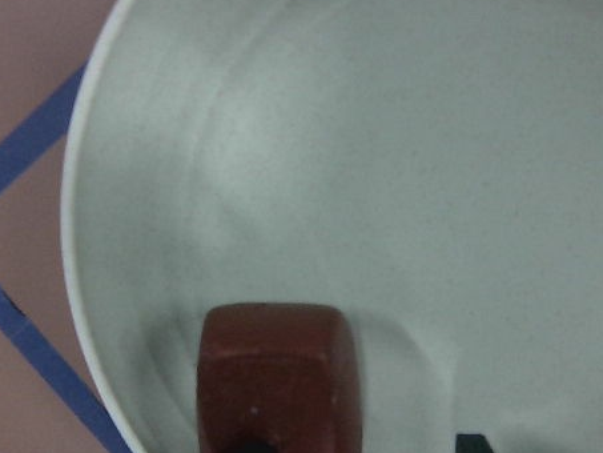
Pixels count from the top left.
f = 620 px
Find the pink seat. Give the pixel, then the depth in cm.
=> no pink seat in view
How far off is the spot at (191, 249) from whoever took this picture? Roughly is fine.
=> 16 cm
depth of the green plate at (442, 165)
Roughly is fine.
=> 15 cm
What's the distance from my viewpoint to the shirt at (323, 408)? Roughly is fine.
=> no shirt in this image
